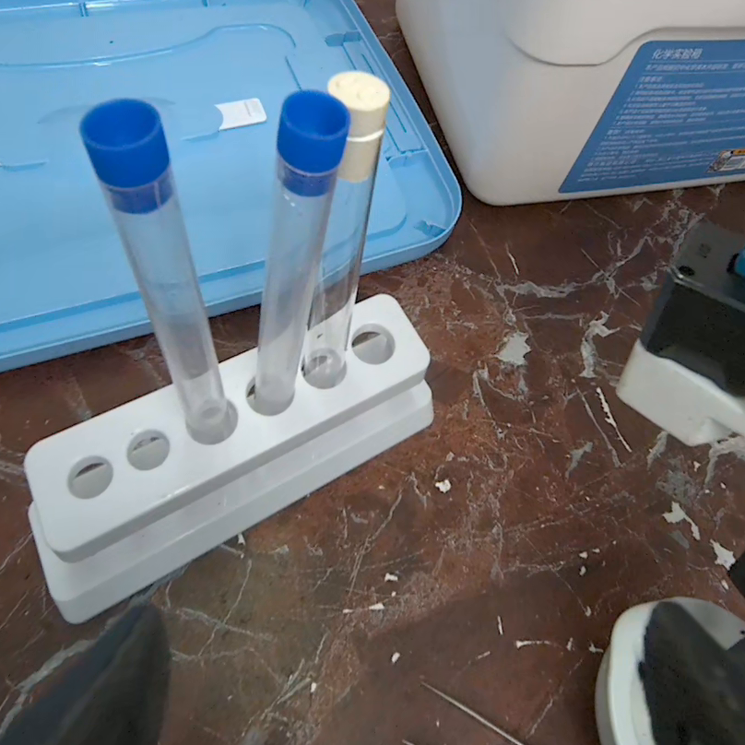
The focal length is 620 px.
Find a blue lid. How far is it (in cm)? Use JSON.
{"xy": [313, 114], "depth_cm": 13.9}
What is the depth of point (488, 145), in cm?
32.7
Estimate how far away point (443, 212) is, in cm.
35.1
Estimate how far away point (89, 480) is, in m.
0.204
